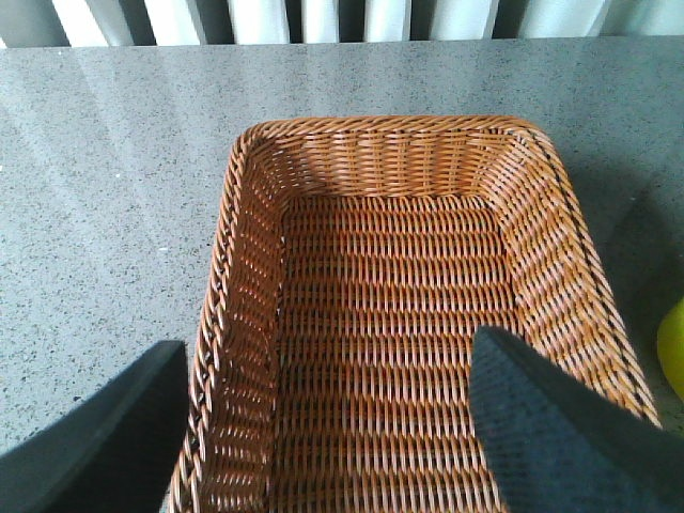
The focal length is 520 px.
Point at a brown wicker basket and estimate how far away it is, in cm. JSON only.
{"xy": [376, 237], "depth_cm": 41.3}
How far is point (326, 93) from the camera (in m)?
0.54
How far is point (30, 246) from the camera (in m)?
0.42
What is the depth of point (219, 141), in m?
0.50
